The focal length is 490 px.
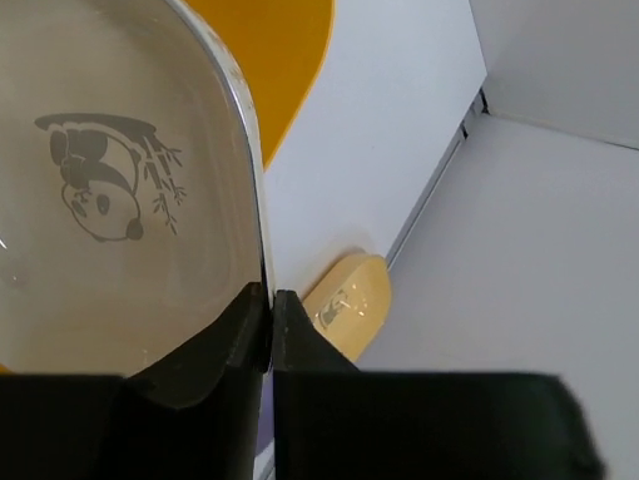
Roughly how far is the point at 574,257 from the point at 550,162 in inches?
5.60

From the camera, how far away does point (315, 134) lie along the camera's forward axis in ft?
1.446

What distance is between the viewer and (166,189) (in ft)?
0.570

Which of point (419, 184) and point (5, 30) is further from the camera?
point (419, 184)

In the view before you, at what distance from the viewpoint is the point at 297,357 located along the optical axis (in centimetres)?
8.9

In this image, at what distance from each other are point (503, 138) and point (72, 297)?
0.683 metres

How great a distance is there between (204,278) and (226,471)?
12.2cm

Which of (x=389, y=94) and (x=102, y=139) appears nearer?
(x=102, y=139)

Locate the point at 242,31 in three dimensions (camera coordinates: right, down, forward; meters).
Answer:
(-0.041, -0.110, 0.258)

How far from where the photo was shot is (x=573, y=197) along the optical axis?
664 millimetres

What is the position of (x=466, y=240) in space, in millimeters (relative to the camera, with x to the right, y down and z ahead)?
(206, 0, 705)

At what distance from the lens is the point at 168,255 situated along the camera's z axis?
0.590 ft

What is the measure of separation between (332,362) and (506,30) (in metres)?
0.592

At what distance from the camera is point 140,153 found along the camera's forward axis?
0.171 meters

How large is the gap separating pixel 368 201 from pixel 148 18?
418mm

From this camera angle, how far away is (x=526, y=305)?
2.097 ft

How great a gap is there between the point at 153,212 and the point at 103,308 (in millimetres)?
45

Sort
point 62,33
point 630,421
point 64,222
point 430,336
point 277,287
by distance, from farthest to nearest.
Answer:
point 430,336 > point 630,421 > point 277,287 > point 64,222 > point 62,33

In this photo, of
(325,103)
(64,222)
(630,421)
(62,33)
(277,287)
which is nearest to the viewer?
(62,33)

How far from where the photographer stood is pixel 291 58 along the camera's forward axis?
243 millimetres

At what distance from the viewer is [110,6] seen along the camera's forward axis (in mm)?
152

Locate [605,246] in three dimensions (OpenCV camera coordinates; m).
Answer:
(0.352, 0.008, 0.626)

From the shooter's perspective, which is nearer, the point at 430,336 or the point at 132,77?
the point at 132,77
